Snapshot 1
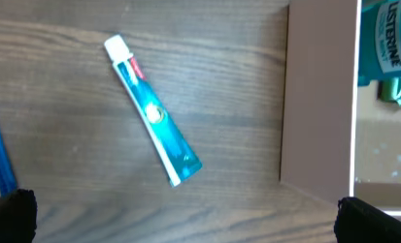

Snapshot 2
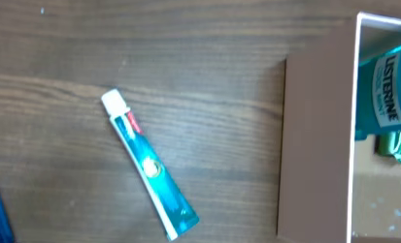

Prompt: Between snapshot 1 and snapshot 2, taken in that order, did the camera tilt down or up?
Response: Up

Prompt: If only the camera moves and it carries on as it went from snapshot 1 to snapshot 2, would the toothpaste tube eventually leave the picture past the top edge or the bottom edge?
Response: The bottom edge

